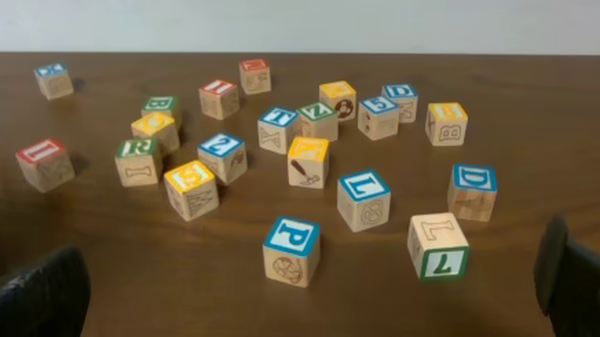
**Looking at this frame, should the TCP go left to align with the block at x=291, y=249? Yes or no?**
yes

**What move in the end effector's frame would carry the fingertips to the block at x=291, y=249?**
1.3 cm to the left / 11.7 cm down / 15.0 cm forward

